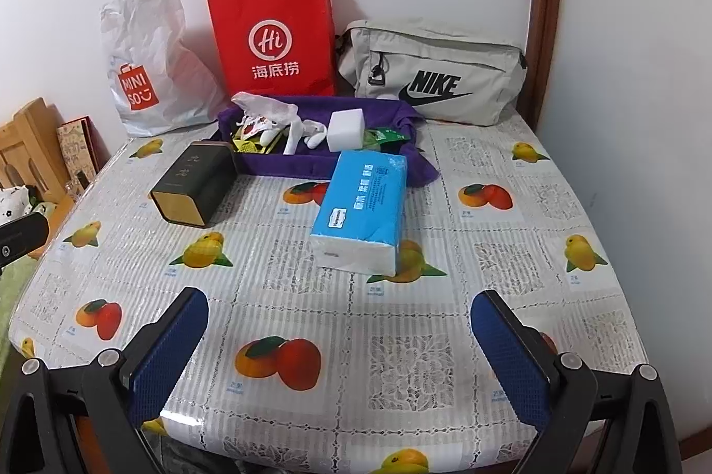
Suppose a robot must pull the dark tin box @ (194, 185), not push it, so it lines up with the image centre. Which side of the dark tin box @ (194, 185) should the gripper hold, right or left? right
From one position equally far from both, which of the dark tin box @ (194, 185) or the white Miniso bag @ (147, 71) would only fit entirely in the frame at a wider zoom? the white Miniso bag
